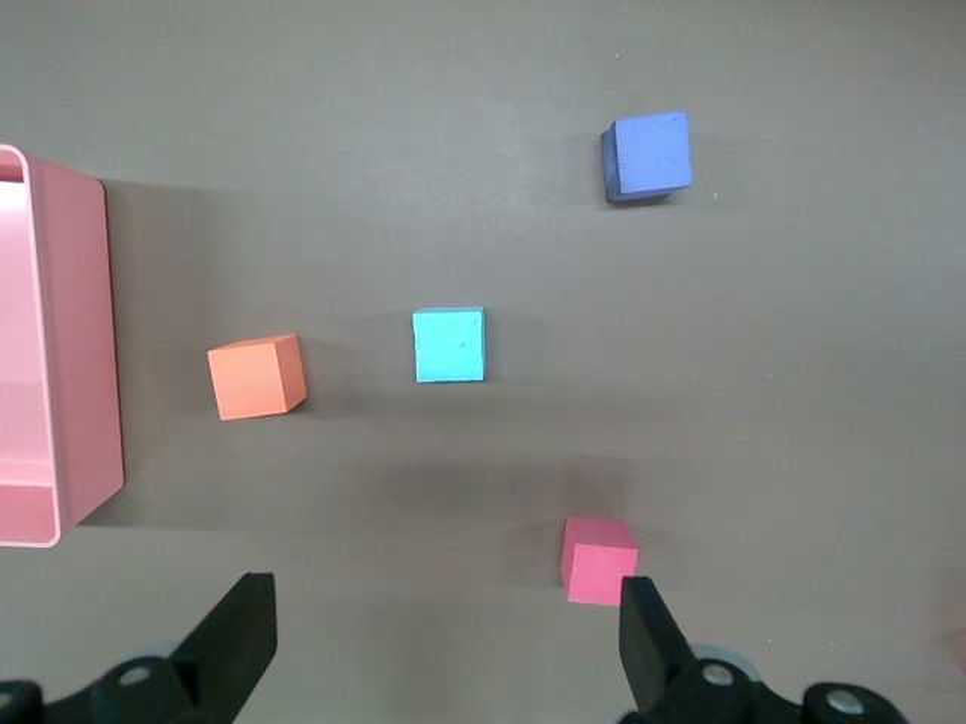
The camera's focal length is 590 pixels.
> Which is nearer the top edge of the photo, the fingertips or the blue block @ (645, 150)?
The blue block @ (645, 150).
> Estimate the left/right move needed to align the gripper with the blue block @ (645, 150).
5.4 inches right.
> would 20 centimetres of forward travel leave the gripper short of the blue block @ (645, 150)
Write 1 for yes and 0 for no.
1
